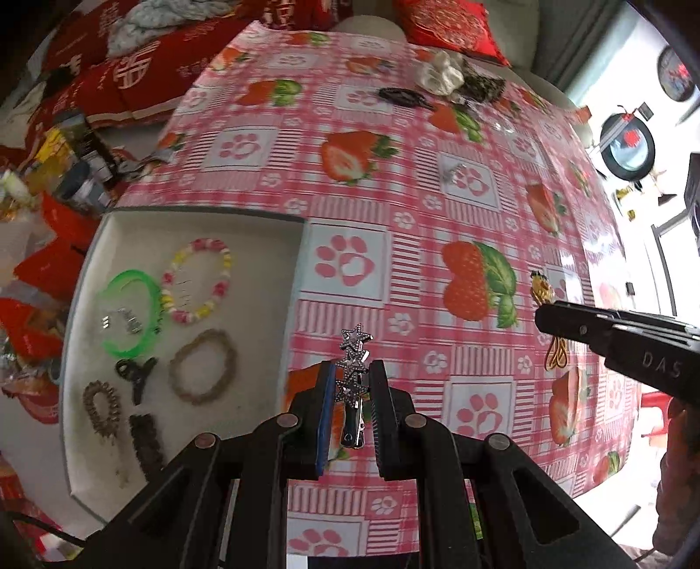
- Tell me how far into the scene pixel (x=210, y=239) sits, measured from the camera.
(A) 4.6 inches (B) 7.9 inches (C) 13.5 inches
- B
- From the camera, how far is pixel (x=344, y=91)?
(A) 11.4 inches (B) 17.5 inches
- A
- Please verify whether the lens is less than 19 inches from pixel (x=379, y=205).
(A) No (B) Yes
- B
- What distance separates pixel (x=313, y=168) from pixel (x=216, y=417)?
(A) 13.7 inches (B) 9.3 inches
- B
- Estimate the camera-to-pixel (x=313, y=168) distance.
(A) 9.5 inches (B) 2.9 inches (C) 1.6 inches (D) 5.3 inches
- A
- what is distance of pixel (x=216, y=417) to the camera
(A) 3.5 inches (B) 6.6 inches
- B
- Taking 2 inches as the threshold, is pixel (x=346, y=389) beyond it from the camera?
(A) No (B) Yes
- B
